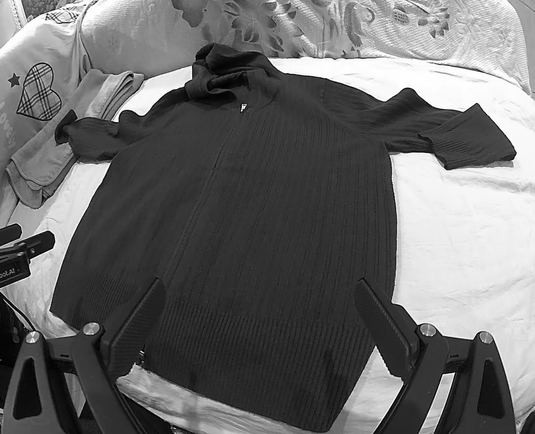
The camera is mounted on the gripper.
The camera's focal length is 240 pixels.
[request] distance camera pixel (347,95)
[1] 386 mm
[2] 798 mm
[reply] [1] 386 mm
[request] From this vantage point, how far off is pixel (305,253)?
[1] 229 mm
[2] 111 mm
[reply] [1] 229 mm
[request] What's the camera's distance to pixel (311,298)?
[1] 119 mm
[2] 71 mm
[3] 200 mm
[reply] [3] 200 mm
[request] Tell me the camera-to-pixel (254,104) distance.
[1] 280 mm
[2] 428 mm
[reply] [2] 428 mm
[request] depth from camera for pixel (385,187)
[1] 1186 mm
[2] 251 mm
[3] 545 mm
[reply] [2] 251 mm
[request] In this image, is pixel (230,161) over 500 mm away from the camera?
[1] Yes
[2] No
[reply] [2] No
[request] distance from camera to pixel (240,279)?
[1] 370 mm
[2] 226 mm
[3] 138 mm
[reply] [2] 226 mm
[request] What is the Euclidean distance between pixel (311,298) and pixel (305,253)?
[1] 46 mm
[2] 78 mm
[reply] [1] 46 mm
